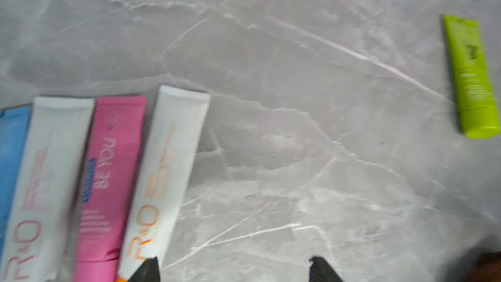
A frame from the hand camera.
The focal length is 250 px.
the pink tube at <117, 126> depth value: 209 millimetres
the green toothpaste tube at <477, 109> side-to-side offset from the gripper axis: Right: 246 millimetres
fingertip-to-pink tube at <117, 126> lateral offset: Left: 105 millimetres
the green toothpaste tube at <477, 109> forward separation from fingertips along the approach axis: 175 millimetres
